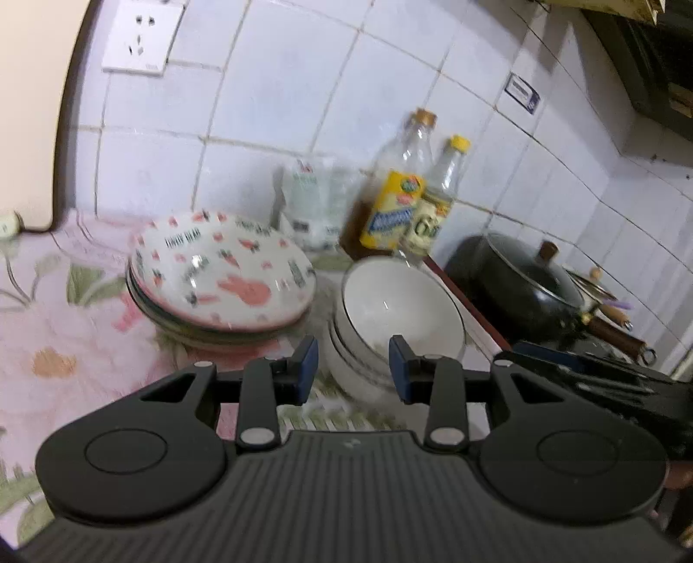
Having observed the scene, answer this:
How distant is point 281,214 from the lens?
45.6 cm

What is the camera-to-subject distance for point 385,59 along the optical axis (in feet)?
1.314

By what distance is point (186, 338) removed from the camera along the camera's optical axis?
0.779 feet

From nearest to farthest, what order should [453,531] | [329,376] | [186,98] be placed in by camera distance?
1. [453,531]
2. [329,376]
3. [186,98]

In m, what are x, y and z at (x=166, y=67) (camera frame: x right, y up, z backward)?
(-0.225, 0.247, -0.295)

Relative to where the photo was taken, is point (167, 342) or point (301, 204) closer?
point (167, 342)

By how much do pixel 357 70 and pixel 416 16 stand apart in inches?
5.21

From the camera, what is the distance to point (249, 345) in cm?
25.9

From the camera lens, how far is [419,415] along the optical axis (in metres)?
0.293

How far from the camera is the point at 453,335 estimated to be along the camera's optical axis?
0.275 meters

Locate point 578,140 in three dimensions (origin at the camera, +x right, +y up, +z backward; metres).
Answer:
(0.620, 0.345, -0.665)

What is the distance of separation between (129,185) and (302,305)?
301mm

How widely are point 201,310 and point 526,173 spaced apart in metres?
0.720

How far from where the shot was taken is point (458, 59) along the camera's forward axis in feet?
1.421

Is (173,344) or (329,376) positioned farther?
(329,376)

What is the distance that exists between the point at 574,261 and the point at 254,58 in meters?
1.203

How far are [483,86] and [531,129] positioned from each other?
0.189 m

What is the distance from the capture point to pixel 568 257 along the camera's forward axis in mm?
1025

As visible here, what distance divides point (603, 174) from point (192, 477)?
124.8cm

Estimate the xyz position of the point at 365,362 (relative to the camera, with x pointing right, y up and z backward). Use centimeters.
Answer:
(1.3, -7.3, -24.3)

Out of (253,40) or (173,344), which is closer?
(173,344)

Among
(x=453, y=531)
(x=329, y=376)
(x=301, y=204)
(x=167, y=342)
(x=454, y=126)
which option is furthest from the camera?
(x=454, y=126)

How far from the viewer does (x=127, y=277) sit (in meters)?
0.250
